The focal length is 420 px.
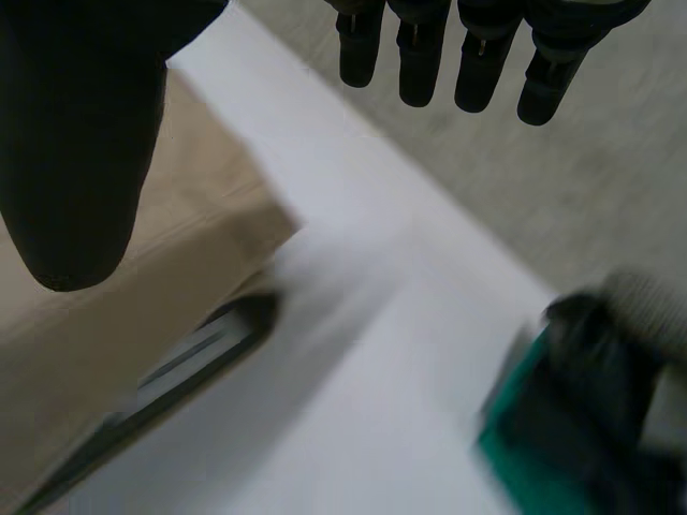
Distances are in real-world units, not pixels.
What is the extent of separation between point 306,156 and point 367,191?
75mm

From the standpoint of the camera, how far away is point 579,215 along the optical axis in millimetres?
565

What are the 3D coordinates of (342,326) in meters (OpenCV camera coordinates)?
(0.002, 0.048, 0.278)

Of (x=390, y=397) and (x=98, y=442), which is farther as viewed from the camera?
(x=390, y=397)

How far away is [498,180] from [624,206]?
0.158m

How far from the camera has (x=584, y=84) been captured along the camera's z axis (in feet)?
1.683

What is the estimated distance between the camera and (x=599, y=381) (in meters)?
0.241

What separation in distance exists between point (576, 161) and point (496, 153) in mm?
101

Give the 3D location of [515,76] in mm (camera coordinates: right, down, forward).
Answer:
(227, -229, 541)

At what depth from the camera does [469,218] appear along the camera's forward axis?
600 mm

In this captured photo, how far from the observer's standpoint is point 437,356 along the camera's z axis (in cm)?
31.6

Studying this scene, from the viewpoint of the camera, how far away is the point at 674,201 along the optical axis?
1.688ft

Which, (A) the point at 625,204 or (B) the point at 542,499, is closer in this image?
(B) the point at 542,499

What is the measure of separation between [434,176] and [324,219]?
327 mm

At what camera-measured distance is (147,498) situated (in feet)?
0.500

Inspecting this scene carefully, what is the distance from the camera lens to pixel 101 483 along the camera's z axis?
148 mm

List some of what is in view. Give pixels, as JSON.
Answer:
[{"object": "trousers", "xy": [162, 247]}]

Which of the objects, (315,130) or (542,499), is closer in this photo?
(542,499)
